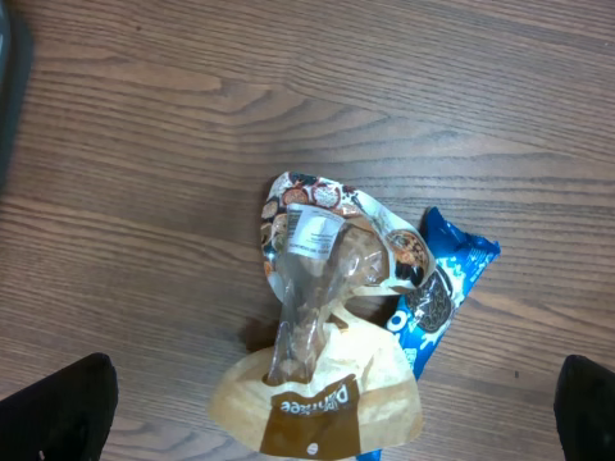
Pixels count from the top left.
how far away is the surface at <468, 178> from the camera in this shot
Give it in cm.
32.0 centimeters.
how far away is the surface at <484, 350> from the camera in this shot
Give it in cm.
33.0 centimeters.
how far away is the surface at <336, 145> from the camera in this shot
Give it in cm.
32.2 centimeters.
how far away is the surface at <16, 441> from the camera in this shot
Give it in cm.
7.0 centimeters.
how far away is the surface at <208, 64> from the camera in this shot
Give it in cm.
32.1 centimeters.
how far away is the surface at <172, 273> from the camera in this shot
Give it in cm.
33.5 centimeters.
